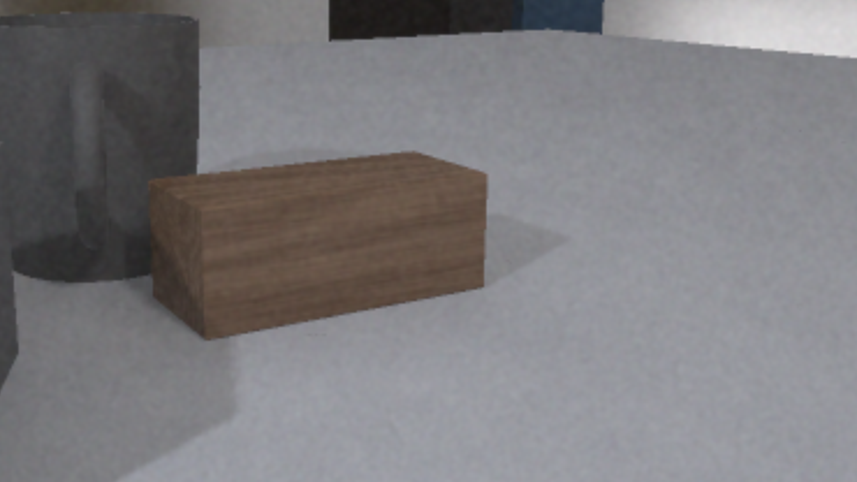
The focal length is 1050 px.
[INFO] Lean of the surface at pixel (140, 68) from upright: 1 degree
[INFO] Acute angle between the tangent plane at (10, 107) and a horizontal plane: 88 degrees
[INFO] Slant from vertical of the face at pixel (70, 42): 0 degrees
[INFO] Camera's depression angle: 16 degrees
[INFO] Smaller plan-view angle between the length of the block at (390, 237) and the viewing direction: 55 degrees
